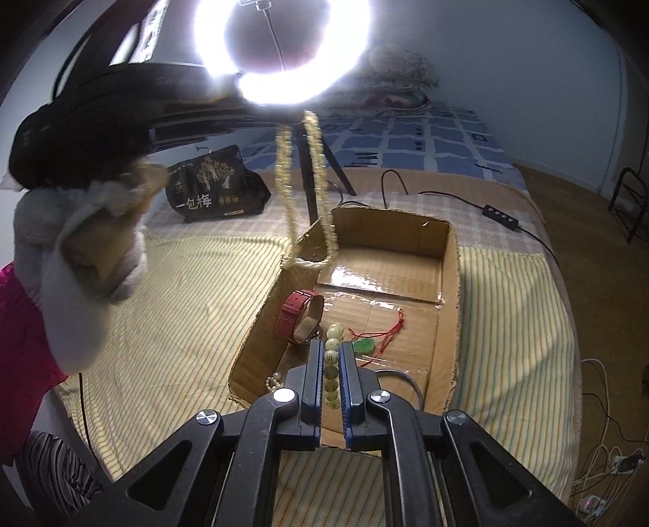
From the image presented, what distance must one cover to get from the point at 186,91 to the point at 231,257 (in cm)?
34.3

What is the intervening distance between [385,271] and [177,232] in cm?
47.6

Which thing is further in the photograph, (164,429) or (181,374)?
(181,374)

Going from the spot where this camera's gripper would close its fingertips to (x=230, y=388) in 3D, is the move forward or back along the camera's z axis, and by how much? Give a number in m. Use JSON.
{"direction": "forward", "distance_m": 0.058}

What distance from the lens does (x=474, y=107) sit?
1.024 metres

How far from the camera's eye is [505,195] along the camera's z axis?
40.2 cm

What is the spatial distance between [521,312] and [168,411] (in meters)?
0.453

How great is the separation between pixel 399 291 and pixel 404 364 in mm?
92

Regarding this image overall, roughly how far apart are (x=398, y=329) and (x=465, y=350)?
3.12 inches

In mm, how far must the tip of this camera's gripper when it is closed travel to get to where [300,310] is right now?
107

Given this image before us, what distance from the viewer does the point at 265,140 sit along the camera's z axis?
92.8cm

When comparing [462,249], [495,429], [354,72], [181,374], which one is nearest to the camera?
[495,429]

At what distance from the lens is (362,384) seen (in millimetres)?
80

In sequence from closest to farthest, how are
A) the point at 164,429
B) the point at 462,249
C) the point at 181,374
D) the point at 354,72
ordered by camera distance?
the point at 164,429 < the point at 181,374 < the point at 462,249 < the point at 354,72

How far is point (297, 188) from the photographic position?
0.520 m

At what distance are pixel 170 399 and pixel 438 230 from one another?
40.4 centimetres

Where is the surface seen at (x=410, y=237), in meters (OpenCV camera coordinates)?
(0.110, -0.057, 0.311)

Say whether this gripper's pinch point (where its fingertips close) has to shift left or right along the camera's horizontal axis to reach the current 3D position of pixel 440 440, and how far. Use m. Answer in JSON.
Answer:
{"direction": "right", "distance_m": 0.031}

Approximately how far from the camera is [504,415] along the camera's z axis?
0.572 ft

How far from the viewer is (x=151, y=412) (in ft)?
0.781

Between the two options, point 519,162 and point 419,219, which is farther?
point 519,162

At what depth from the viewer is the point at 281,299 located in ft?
0.858

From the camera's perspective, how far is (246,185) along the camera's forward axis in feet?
1.409

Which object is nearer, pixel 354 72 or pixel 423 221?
pixel 423 221

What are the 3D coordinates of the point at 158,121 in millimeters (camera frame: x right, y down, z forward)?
(-80, -77, 80)

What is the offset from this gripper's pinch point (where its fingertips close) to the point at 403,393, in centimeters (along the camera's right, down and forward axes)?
(7.2, 7.0, 8.3)

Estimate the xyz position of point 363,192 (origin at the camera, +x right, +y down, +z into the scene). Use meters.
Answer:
(0.072, -0.173, 0.462)
